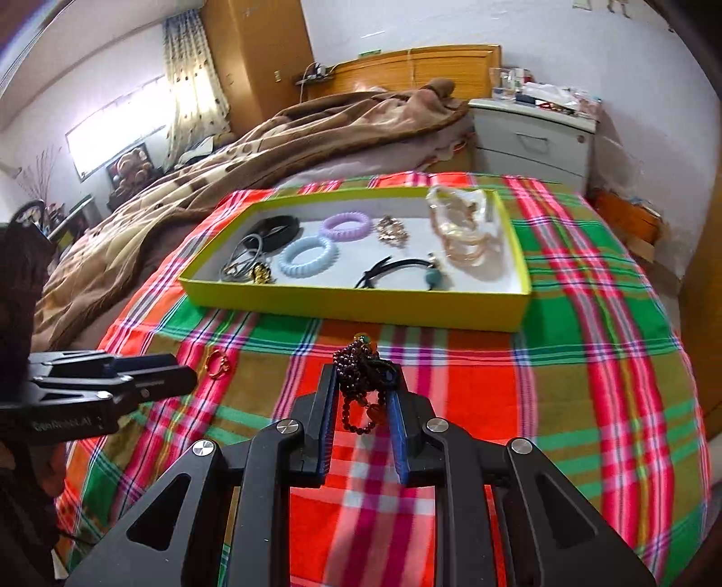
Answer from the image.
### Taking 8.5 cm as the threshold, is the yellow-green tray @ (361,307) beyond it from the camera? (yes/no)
yes

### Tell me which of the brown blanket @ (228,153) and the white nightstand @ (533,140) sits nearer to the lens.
white nightstand

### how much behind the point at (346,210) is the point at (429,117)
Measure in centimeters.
38.9

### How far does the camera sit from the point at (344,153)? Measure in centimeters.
56.9

